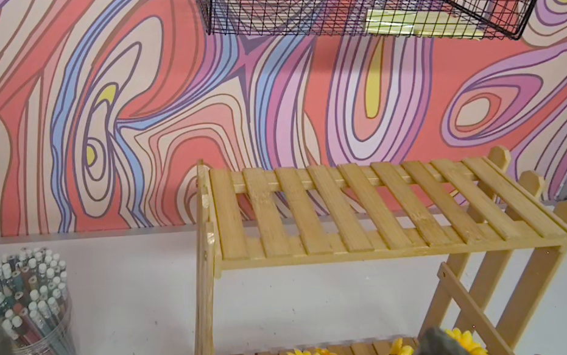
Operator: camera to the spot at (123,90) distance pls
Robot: about 58.3 cm
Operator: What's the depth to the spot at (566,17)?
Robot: about 75.1 cm
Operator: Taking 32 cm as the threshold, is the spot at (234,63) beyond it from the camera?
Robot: yes
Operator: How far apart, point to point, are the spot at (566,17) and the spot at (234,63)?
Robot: about 56.0 cm
